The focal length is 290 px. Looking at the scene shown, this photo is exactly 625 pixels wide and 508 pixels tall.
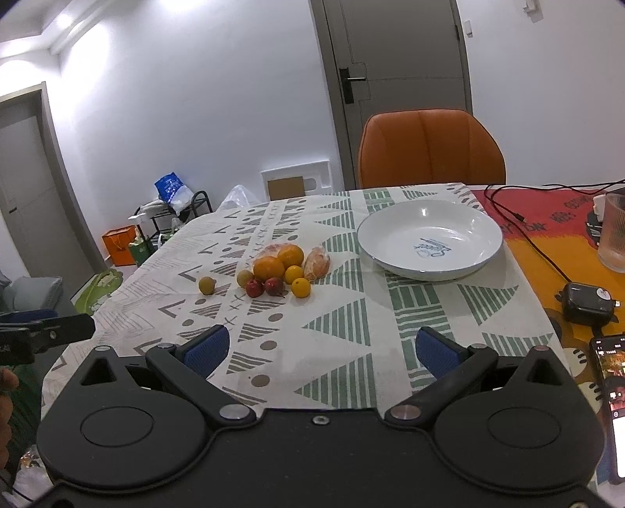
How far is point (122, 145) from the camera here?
6.029 feet

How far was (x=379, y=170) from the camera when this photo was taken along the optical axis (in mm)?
802

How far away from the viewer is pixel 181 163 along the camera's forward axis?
1.904m

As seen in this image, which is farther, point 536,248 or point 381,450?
point 536,248

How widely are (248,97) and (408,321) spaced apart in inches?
71.34

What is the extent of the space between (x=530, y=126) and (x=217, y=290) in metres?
1.299

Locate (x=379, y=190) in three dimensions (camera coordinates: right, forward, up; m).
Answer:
(0.131, 0.642, 0.153)

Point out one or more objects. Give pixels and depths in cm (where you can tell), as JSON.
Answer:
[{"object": "smooth orange padded chair", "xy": [430, 149], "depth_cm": 83.3}, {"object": "lit phone", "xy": [611, 406]}, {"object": "shallow glossy white ceramic bowl", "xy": [430, 238], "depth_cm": 42.2}, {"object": "ribbed frosted plastic cup", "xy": [613, 235]}]

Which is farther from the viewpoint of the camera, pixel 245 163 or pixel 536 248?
pixel 245 163

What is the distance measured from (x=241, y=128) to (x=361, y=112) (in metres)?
0.785

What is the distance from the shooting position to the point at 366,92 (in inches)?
60.67

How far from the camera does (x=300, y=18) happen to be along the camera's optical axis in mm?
1320

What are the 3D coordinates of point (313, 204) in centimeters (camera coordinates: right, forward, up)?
(-1.6, 63.1, 11.8)

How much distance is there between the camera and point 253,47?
56.91 inches

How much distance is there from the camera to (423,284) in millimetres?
345

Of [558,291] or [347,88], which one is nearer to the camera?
[558,291]

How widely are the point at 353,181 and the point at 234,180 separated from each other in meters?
0.829

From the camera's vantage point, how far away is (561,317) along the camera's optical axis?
0.248 meters
